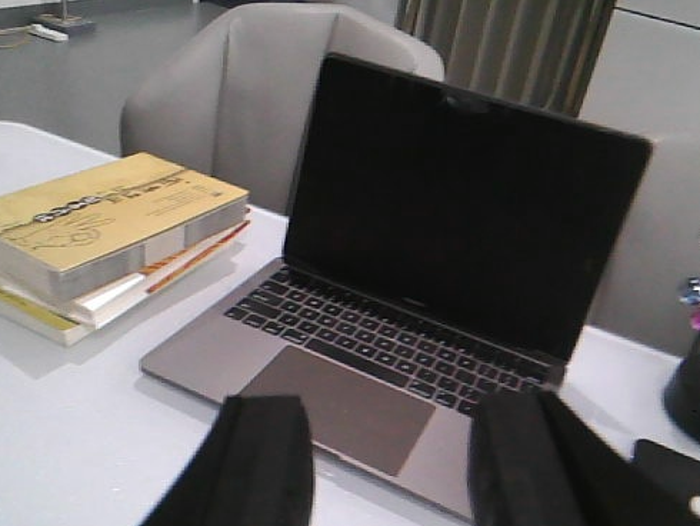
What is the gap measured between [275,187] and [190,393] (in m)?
0.614

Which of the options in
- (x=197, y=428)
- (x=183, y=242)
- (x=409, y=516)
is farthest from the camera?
(x=183, y=242)

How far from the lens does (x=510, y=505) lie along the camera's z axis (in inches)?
3.39

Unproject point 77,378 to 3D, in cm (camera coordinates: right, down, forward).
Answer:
(-20.4, 8.6, 54.0)

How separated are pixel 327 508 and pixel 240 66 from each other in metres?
0.766

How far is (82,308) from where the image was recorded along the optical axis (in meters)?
0.557

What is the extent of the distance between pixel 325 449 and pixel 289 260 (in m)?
0.248

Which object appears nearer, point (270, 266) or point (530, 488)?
point (530, 488)

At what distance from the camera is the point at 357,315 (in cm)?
64.3

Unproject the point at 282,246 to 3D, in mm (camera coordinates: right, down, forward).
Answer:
(-68, -17, 710)

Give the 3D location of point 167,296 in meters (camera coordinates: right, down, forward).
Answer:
(-0.165, 0.030, 0.646)

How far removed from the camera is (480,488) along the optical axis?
0.327 feet

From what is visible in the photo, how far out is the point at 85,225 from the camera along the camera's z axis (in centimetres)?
60.1

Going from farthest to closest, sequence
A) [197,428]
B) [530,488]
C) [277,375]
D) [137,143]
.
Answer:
[137,143] > [277,375] > [197,428] > [530,488]

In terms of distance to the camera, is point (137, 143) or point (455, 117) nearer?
point (455, 117)

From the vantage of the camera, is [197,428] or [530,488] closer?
[530,488]

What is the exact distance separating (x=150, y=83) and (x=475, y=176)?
0.605 m

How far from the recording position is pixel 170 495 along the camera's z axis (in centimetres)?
8.6

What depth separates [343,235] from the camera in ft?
2.228

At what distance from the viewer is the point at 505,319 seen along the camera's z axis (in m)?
0.636

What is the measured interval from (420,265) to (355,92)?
16.9 centimetres

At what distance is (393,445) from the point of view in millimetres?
509

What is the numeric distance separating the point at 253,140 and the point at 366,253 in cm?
48.0
